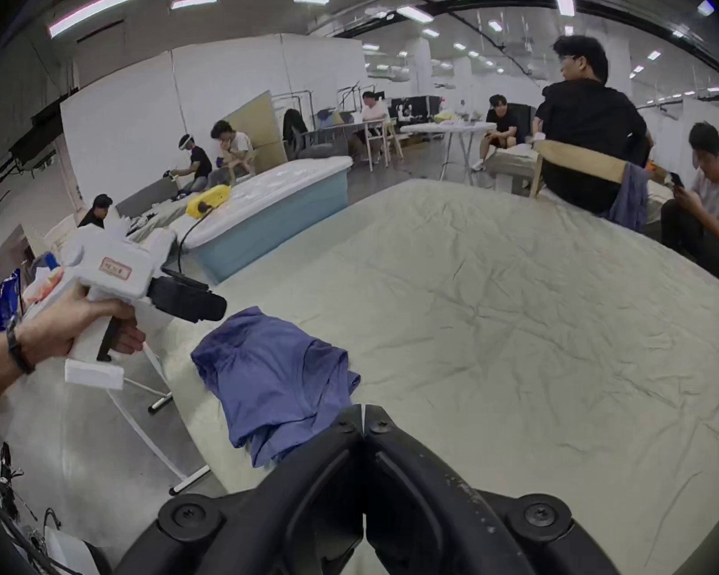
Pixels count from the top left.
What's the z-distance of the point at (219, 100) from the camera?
313.9 centimetres.
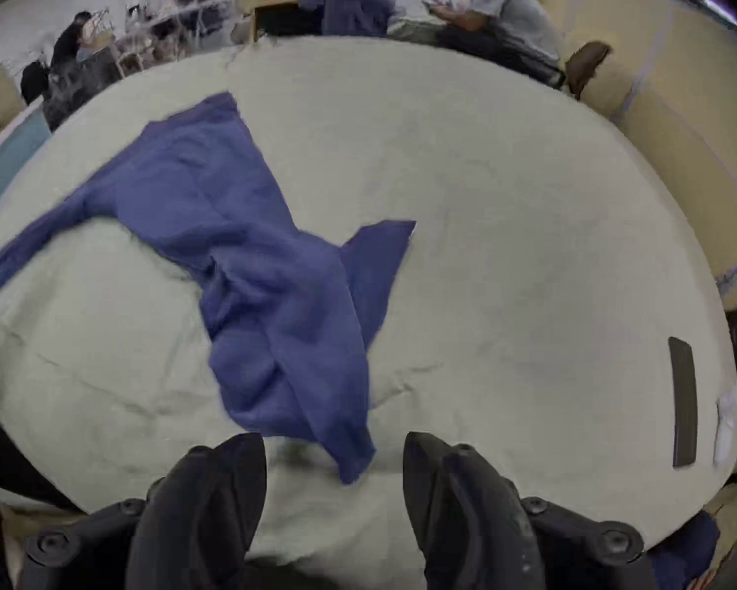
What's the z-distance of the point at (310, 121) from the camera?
31.5 centimetres.
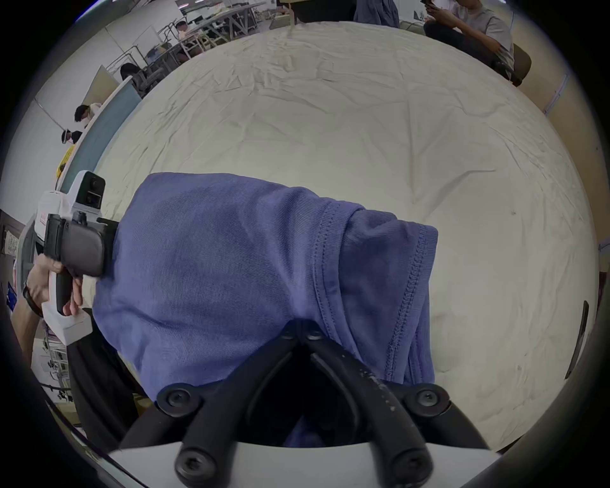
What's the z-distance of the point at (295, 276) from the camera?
9.6 centimetres.
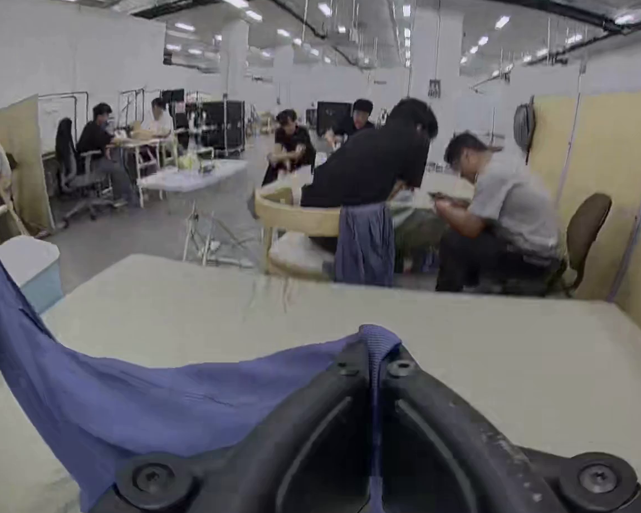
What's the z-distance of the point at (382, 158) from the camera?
118.4 centimetres.
